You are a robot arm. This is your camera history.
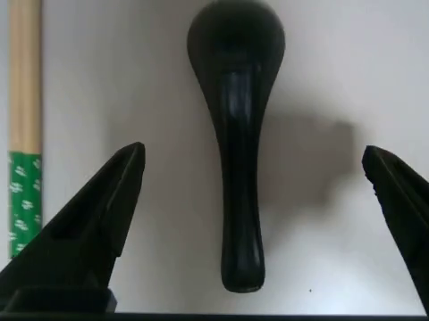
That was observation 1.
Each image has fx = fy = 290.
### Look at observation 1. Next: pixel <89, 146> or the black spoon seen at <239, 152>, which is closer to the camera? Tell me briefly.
The black spoon seen at <239, 152> is in front.

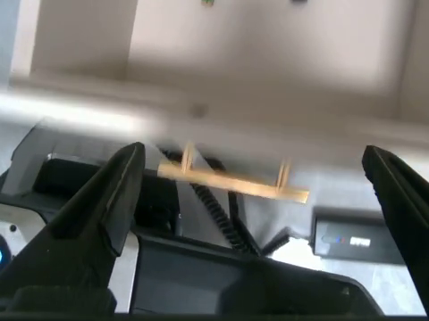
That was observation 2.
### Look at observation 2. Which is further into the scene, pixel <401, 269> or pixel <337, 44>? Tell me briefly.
Pixel <401, 269> sits farther back.

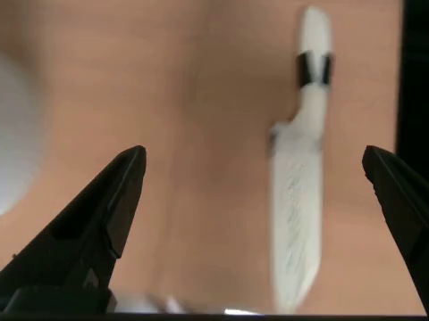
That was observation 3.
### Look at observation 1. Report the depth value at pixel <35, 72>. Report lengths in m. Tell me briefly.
Somewhere near 0.145 m.

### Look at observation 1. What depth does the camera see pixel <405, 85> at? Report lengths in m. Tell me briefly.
0.140 m from the camera.

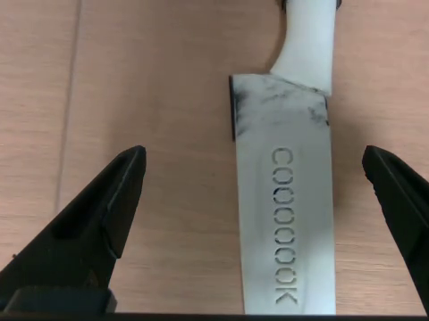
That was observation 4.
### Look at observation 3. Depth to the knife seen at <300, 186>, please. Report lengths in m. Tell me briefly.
The depth is 0.248 m.

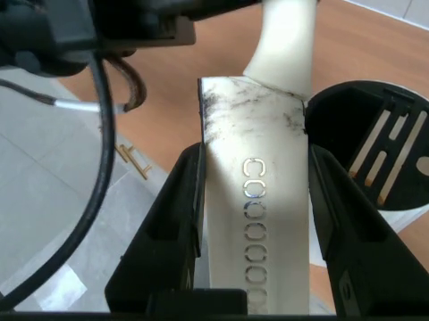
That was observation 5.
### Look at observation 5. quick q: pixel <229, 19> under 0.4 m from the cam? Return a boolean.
false

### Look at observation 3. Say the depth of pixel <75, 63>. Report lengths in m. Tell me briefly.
0.296 m or so.

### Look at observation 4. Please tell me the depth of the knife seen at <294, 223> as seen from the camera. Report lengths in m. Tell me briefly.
I'd say 0.133 m.

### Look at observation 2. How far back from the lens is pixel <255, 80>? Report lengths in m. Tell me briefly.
0.352 m from the camera.

